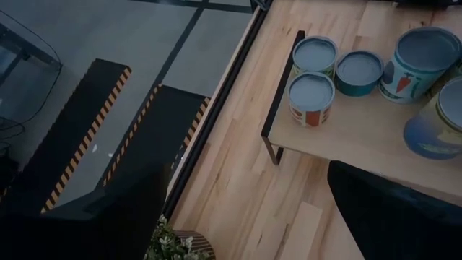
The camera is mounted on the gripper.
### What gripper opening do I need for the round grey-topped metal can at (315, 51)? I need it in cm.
The round grey-topped metal can at (315, 51): about 6.4 cm.

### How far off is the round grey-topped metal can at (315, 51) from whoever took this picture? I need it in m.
Somewhere near 0.356 m.

